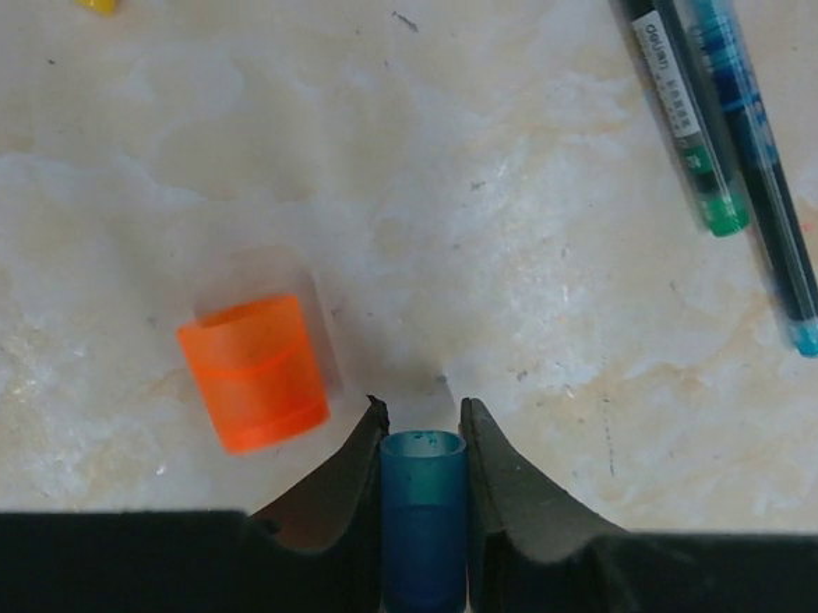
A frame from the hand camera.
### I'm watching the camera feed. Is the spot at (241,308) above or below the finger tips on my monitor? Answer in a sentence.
The spot at (241,308) appears above the finger tips in the image.

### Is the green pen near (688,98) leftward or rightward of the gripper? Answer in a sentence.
To line up with the green pen near (688,98), the gripper must shift right.

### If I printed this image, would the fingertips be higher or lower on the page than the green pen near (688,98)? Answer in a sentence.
The fingertips are lower in the image.

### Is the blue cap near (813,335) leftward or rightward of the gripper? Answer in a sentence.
To line up with the blue cap near (813,335), the gripper must shift right.

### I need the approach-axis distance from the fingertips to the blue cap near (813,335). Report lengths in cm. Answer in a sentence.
Only counting the approach direction, the blue cap near (813,335) is forward of the fingertip plane by 2.8 cm.

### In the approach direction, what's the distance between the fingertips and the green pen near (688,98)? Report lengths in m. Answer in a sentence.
Projected onto the approach axis, the distance from the fingertips to the green pen near (688,98) comes to 0.054 m.

